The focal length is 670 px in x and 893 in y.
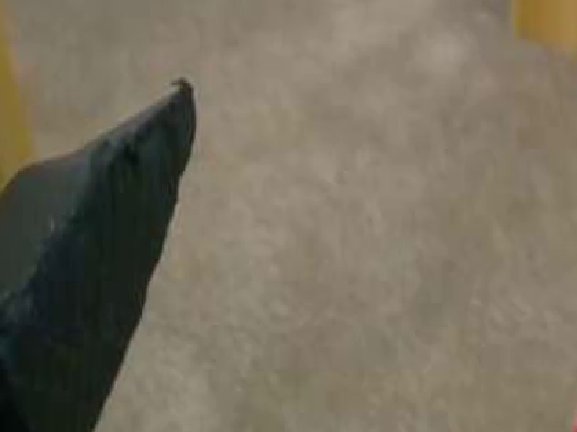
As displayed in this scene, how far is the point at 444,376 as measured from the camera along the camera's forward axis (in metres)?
0.596

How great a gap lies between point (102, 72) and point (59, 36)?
117 mm

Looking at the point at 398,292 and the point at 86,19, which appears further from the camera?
the point at 86,19

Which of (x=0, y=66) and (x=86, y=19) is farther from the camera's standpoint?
(x=86, y=19)

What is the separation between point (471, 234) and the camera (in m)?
0.705

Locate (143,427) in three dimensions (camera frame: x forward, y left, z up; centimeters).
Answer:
(59.9, 11.4, -12.8)

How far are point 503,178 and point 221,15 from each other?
1.663 ft

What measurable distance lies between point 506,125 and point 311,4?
386 millimetres

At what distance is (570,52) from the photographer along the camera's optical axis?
924 millimetres

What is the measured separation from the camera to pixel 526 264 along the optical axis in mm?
668

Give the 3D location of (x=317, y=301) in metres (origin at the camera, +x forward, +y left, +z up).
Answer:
(0.667, -0.031, -0.062)

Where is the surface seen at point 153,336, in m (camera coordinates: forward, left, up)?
(0.662, 0.119, -0.081)

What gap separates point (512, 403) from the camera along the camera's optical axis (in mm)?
568

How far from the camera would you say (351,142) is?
2.722ft

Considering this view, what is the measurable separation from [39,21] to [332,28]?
0.442m

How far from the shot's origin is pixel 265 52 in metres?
0.986

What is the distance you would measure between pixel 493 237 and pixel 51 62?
2.115 feet

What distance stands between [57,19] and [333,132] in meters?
0.488

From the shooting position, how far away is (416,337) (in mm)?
626

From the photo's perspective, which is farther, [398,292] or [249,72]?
[249,72]

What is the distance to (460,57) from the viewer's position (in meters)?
0.942
